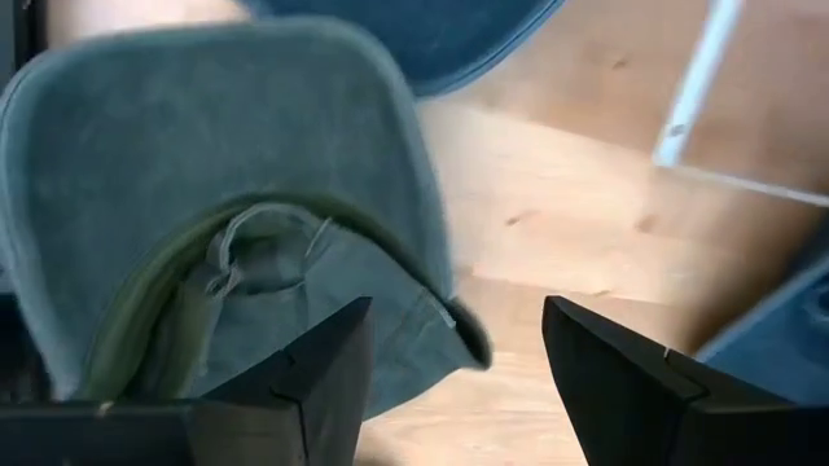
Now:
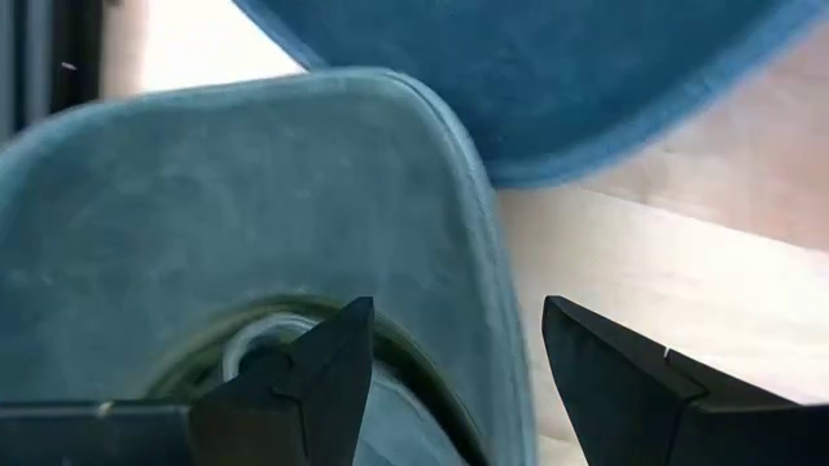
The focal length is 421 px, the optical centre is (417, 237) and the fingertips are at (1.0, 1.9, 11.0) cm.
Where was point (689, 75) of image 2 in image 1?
[513, 28]
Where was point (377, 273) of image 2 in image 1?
[329, 171]
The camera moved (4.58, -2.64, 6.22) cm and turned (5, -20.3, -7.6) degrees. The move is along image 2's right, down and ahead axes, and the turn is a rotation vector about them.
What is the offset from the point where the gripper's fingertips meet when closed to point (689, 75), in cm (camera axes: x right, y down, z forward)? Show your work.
In image 1: (513, 28)
Lens distortion: small, but there's too little parallax to triangulate reliably
Depth ≈ 9.6 cm
Right of the camera = (x - centre x) * depth / focal length = (689 - 417) * 9.6 / 421 = 6.2 cm
Down from the camera = (y - centre y) * depth / focal length = (75 - 237) * 9.6 / 421 = -3.7 cm
Offset = (right, down, depth) - fingertips = (6.2, -3.7, 9.6) - (1.0, 1.9, 11.0) = (5.2, -5.6, -1.4) cm
Between the fingers? no
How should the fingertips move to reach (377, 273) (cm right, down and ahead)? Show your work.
In image 1: (329, 171)
Lens distortion: small
Without the rotation = (329, 171) rotated by (-5, 20.3, 7.6) degrees = (487, 208)
Shift in x = 487 - 377 = 110 px
Pixels from centre = 487 - 417 = 70 px
Depth = (focal length * move right - pixels from centre * move ahead) / shift = (421 * 4.58 - 70 * 6.22) / 110 = (1928.18 - 435.4) / 110 = 1492.78 / 110 = 13.6 cm
Right of the camera = (x - centre x) * depth / focal length = (377 - 417) * 13.6 / 421 = -1.3 cm
Down from the camera = (y - centre y) * depth / focal length = (273 - 237) * 13.6 / 421 = 1.2 cm
Offset = (right, down, depth) - fingertips = (-1.3, 1.2, 13.6) - (1.0, 1.9, 11.0) = (-2.3, -0.7, 2.6) cm
Between the fingers? no
